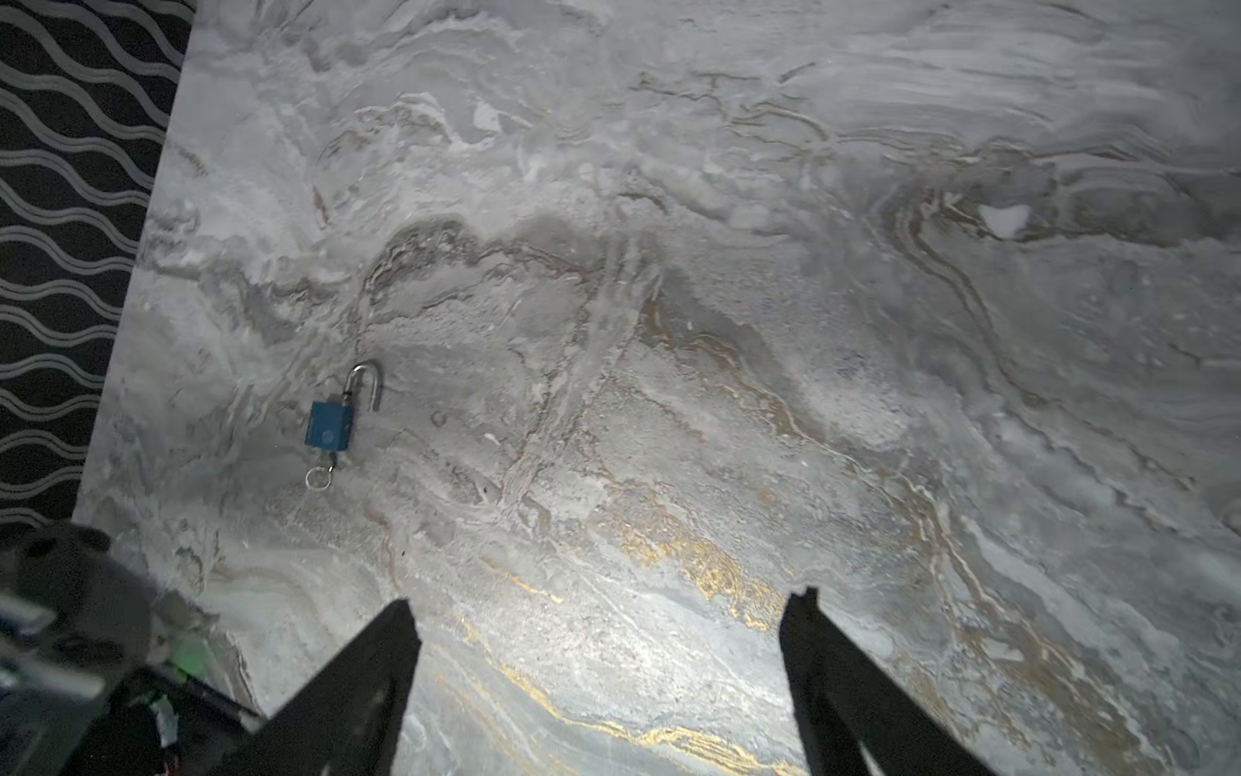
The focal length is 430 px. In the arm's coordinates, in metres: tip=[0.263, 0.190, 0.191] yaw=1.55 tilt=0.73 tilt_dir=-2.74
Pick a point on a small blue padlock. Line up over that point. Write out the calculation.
Small blue padlock: pixel (328, 424)
Going straight down, the gripper lands at: (698, 521)
Offset right in the picture ≈ -0.292 m
Offset up in the picture ≈ 0.063 m
Picture right, in the arm's axes = (cos(yaw), sin(yaw)) = (cos(1.55), sin(1.55)) = (0.021, 1.000)
Picture up, in the arm's axes = (-sin(yaw), cos(yaw)) = (-1.000, 0.021)
Move = offset right * picture right + offset up * picture up = -0.292 * (0.021, 1.000) + 0.063 * (-1.000, 0.021) = (-0.069, -0.291) m
Target = tip + move = (0.263, 0.190) + (-0.069, -0.291) = (0.194, -0.101) m
Length of the move = sqrt((-0.069)^2 + (-0.291)^2) = 0.299 m
Lined up before the move (within 0.02 m)? 0.299 >= 0.02, so no
